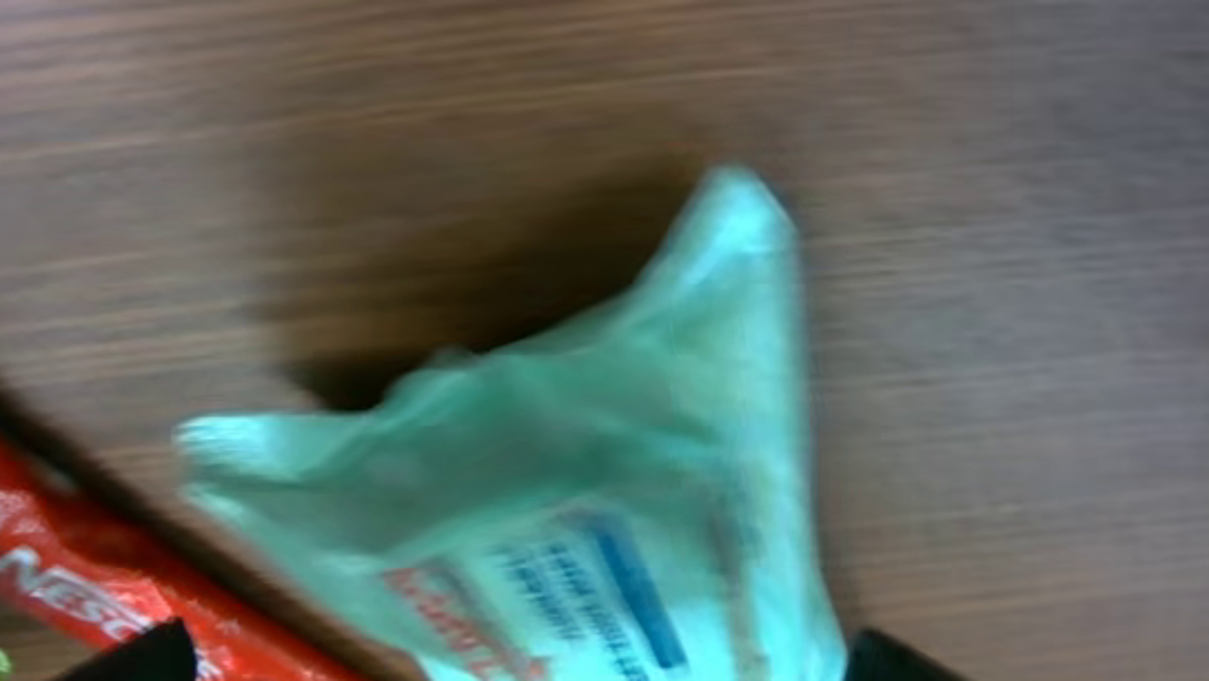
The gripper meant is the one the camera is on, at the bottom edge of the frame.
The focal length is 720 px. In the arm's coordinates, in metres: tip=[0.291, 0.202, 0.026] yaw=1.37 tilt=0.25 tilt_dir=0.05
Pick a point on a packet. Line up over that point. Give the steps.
Packet: at (542, 520)
Where the gripper would land: (512, 579)
Gap right in the picture ~ 0.004 m
Gap up in the picture ~ 0.009 m
Picture right, in the arm's axes = (cos(yaw), sin(yaw)) = (cos(1.37), sin(1.37)) = (0.199, 0.980)
Picture up, in the arm's axes = (-sin(yaw), cos(yaw)) = (-0.980, 0.199)
Move = gap right * picture right + gap up * picture up = 0.004 * (0.199, 0.980) + 0.009 * (-0.980, 0.199) = (-0.008, 0.006) m
New position = tip + move = (0.291, 0.202) + (-0.008, 0.006) = (0.283, 0.208) m
Distance to move = sqrt((-0.008)**2 + 0.006**2) = 0.010 m
Lined up to begin with (within 0.02 m)? 0.010 < 0.02, so yes
